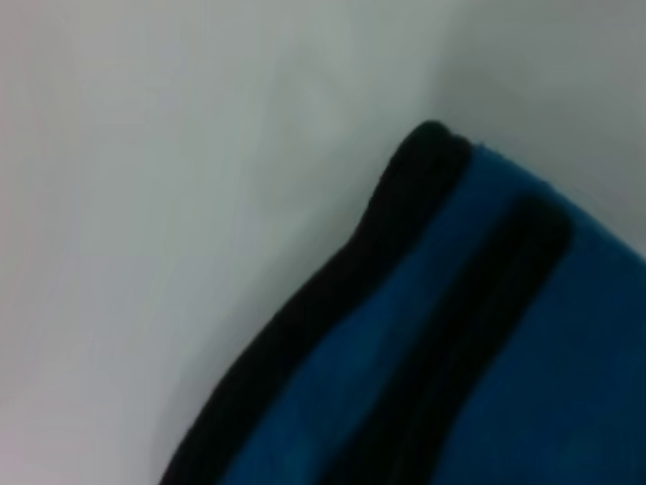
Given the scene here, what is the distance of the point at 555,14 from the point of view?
179mm

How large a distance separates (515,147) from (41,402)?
0.106 m

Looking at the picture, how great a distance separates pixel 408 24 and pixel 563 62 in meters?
0.032

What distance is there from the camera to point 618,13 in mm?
180

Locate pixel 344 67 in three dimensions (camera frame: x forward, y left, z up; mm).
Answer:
(179, -4, 34)

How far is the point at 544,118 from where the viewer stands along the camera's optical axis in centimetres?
18.4

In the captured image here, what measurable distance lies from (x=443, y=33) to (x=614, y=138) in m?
0.041

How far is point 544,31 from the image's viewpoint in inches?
7.05

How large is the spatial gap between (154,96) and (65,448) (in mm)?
73

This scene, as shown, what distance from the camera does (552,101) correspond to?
0.183 metres

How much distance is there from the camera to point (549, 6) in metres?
0.178

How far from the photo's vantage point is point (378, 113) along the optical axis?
0.182m

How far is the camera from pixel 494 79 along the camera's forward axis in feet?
0.593

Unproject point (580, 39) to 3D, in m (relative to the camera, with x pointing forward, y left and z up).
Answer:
(0.180, -0.050, 0.040)

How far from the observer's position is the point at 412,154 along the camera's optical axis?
7.22 inches

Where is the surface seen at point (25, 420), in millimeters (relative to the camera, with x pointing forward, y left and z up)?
(191, 58, -35)
